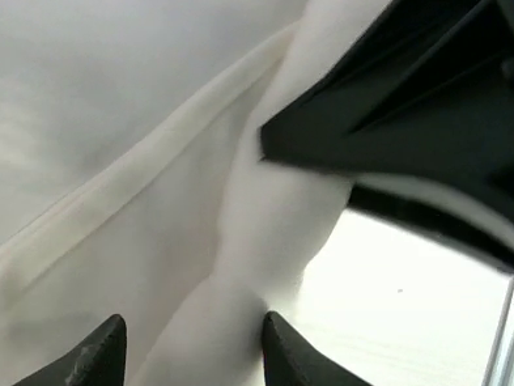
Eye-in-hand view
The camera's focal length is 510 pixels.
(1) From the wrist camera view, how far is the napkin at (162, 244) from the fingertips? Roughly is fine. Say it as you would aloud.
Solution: three centimetres
